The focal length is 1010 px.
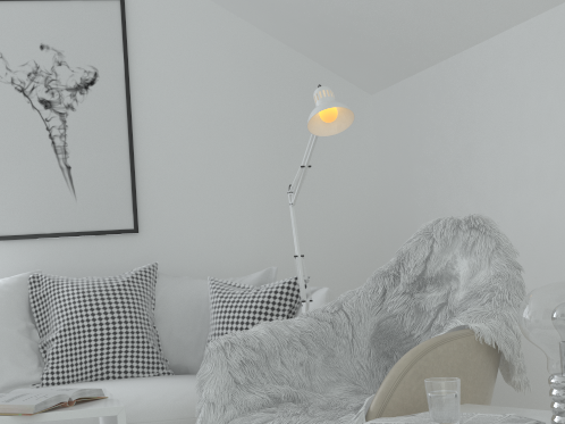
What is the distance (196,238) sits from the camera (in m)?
4.52

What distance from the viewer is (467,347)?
7.91ft

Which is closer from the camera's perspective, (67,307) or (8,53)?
(67,307)

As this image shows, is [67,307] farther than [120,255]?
No

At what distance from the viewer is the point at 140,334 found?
3.82 meters

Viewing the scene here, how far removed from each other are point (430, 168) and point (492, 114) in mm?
557

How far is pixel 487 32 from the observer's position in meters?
3.70

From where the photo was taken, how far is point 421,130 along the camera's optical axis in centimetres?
432

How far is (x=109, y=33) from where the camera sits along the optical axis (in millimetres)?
4457

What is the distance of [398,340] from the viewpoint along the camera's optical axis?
9.49 ft

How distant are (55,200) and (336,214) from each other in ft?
4.27

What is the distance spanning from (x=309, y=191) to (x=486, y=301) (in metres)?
2.14

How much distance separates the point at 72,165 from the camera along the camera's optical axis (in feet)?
14.3

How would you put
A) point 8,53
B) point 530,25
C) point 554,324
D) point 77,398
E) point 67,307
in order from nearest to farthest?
point 554,324
point 77,398
point 530,25
point 67,307
point 8,53

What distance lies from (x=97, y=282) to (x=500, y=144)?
5.28 ft

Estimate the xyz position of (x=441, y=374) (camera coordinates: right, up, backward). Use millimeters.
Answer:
(361, -371, -2354)

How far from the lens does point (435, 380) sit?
6.61 ft

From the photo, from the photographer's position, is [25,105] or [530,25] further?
[25,105]

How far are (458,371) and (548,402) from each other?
48.0 inches

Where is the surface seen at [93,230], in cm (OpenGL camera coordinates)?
(-83, -8, -437)

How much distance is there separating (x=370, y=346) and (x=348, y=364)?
0.08m

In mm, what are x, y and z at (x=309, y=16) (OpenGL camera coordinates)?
(109, 821, -4280)

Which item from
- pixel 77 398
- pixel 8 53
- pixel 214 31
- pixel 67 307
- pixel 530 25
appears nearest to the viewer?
pixel 77 398
